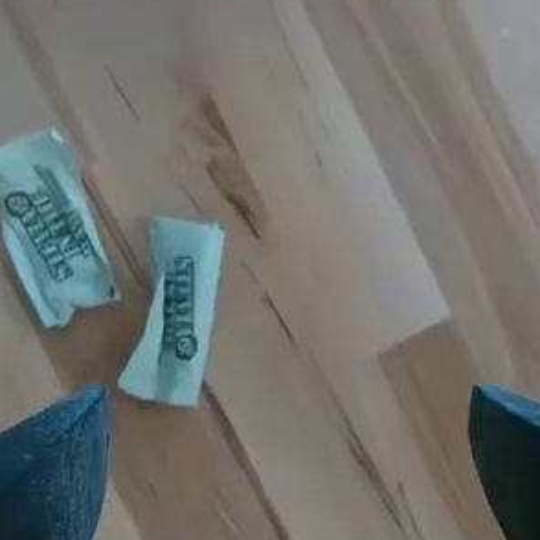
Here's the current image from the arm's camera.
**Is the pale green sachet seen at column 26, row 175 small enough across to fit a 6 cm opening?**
yes

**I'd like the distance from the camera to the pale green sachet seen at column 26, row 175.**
Estimated at 19.4 cm.

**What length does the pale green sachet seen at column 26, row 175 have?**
5.9 cm, roughly.

